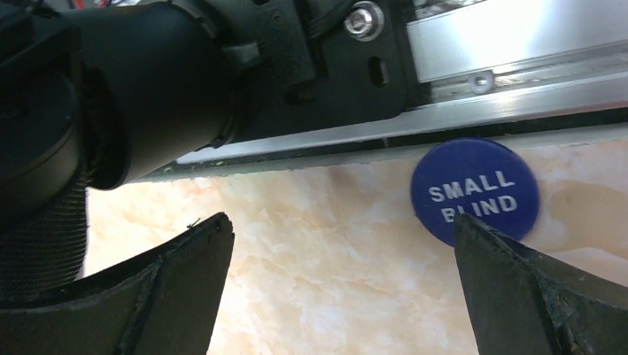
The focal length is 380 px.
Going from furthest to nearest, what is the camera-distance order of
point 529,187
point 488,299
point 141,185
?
point 141,185 > point 529,187 > point 488,299

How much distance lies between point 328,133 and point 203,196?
101 millimetres

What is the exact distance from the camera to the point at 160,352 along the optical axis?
0.298ft

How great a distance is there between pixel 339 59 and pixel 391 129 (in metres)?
0.034

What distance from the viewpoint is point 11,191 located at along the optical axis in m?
0.079

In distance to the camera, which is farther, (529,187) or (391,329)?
(391,329)

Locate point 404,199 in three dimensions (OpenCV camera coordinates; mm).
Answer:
(39, 9, 162)

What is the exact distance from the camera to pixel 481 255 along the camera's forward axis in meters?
0.110

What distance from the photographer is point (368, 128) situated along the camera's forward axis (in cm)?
15.6

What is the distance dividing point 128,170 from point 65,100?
4.2 cm

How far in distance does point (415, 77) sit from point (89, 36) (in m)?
0.110

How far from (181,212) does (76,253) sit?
0.459 ft

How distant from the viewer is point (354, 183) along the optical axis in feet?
0.563

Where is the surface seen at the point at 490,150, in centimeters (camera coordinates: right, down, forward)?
(6.2, -0.9, 13.1)

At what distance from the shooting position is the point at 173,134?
144mm

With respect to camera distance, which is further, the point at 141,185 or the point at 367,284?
the point at 141,185

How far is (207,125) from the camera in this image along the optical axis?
159 millimetres

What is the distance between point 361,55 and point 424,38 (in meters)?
0.023

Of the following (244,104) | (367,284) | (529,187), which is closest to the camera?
(529,187)

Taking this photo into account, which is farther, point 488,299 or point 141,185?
point 141,185

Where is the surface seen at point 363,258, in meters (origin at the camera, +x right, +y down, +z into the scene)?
(0.024, 0.039, 0.186)

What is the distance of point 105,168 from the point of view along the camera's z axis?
0.456ft

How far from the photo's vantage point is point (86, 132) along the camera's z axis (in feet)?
0.407
